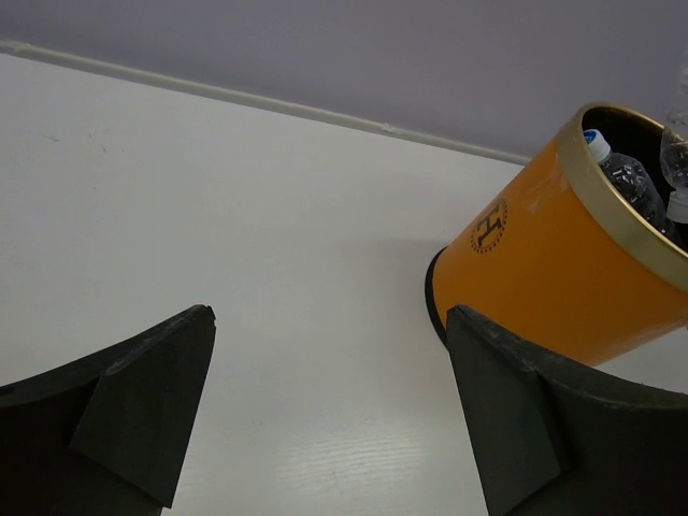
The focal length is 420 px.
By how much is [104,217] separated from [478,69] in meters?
0.590

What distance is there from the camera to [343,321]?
479 millimetres

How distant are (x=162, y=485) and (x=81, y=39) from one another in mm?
661

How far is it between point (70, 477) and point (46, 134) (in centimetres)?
53.6

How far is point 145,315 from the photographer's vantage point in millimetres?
405

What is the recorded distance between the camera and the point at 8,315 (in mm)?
363

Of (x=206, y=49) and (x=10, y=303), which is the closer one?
(x=10, y=303)

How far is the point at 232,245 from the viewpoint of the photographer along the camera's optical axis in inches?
18.99

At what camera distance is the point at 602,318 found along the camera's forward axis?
37.5 cm

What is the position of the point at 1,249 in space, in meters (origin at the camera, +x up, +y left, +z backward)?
(0.013, 0.325, -0.391)

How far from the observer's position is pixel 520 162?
2.735 ft

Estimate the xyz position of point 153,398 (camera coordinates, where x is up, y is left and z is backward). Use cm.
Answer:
(-3.3, 4.7, -10.2)

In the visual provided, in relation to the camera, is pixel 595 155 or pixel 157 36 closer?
pixel 595 155

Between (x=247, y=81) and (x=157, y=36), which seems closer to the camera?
(x=157, y=36)

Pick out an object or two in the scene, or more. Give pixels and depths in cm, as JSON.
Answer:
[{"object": "bin", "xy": [538, 268], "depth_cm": 39.3}]

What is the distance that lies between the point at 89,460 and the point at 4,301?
0.387 meters

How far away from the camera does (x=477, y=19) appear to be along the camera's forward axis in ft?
1.988

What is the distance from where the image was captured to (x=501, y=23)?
615 millimetres
